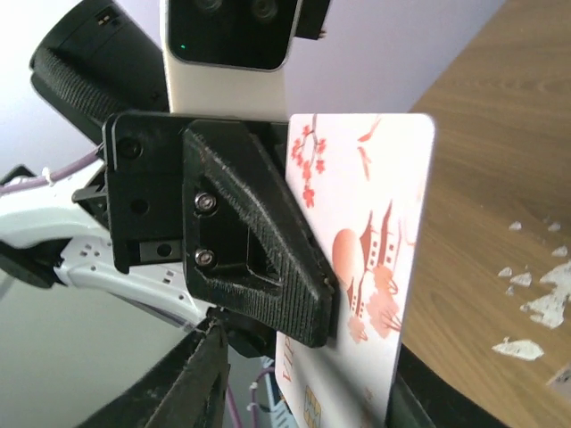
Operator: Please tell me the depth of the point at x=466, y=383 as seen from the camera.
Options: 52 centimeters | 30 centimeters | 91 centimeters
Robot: 30 centimeters
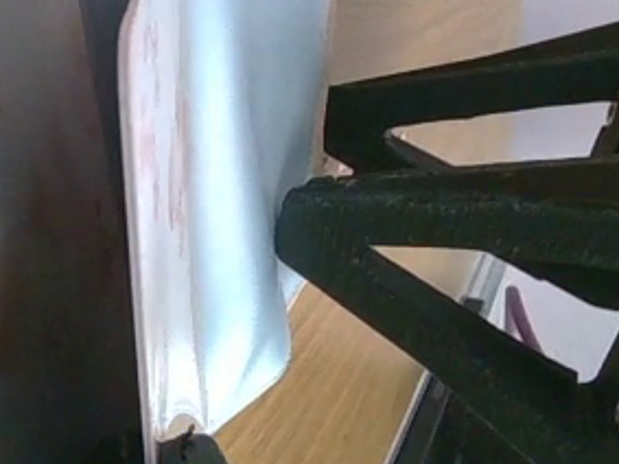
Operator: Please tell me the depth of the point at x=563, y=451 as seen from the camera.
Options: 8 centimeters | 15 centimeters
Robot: 15 centimeters
